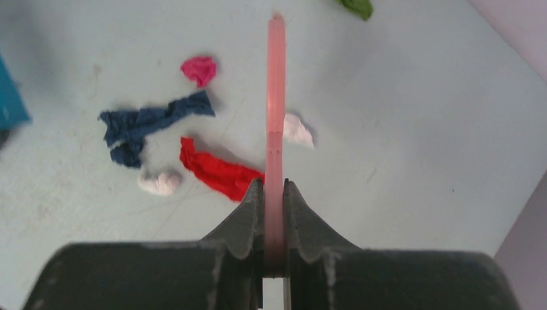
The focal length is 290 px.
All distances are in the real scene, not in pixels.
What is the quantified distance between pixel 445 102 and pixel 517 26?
0.16 metres

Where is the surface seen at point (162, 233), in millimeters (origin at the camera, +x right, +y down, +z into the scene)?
(-134, 96, 356)

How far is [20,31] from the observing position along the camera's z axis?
1.077ft

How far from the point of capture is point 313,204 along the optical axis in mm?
392

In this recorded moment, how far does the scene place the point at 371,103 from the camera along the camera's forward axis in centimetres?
40.9

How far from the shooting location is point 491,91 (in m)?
0.45

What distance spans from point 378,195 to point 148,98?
33.0 cm

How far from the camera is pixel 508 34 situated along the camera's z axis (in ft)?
1.47

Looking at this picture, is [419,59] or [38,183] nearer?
[38,183]

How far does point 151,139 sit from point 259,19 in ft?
0.68

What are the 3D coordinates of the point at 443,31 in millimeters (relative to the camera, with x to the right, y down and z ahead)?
(257, -187, 431)

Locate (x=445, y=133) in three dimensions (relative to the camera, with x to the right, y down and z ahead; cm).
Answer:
(25.9, -3.2, 43.1)

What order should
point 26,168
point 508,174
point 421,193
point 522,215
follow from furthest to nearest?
1. point 522,215
2. point 508,174
3. point 421,193
4. point 26,168

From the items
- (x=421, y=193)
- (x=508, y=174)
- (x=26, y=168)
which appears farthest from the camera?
(x=508, y=174)

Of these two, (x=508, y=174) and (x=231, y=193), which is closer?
(x=231, y=193)

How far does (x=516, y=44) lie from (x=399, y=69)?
0.710 ft

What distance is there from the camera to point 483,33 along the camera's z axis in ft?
1.46

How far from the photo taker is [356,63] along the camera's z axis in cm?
40.5

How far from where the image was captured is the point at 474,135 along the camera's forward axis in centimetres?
44.1

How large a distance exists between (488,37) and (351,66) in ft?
0.79

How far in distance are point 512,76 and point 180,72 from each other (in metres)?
0.51

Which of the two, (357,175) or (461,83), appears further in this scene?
(461,83)

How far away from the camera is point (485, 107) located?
17.52 inches
